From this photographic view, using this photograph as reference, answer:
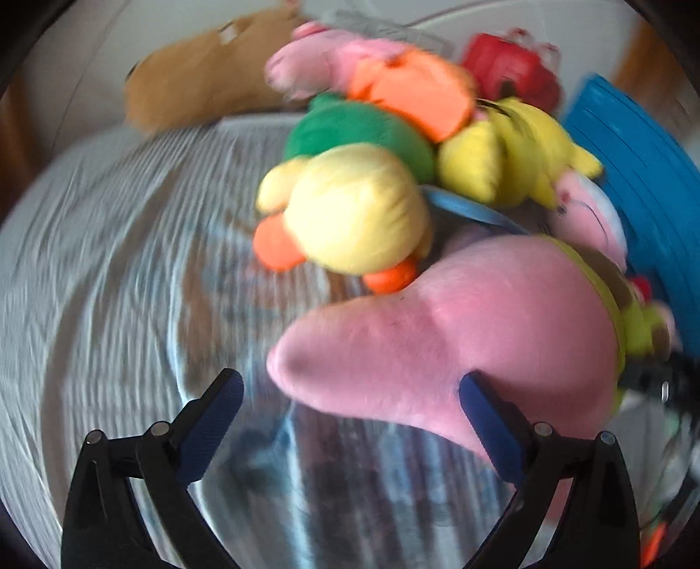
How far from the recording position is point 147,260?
0.535ft

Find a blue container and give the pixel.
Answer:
[639, 175]

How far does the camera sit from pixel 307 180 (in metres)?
0.124

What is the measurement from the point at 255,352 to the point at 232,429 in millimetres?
49

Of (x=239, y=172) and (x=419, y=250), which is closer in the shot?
(x=419, y=250)

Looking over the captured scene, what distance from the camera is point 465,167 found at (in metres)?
0.148

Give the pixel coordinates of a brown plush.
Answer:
[197, 79]

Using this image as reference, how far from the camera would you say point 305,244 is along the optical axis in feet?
0.444

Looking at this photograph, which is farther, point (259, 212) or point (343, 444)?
point (259, 212)

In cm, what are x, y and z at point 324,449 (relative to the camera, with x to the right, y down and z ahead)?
(-1.4, 8.6, 13.5)

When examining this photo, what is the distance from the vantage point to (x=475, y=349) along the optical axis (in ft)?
0.361

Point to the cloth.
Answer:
[110, 263]

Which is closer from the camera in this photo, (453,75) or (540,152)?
(453,75)

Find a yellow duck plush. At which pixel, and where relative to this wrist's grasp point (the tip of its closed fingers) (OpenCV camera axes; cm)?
(355, 210), offset (0.2, -7.0, -2.5)

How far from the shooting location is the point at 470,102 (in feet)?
0.524

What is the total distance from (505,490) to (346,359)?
6.58 inches

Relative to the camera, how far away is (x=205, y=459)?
0.070m

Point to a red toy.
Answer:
(512, 70)

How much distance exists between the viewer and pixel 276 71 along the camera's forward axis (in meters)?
0.151

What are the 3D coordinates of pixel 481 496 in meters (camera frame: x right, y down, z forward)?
(0.092, 0.140, 0.132)

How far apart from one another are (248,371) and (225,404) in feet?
0.190

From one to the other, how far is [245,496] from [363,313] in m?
0.122
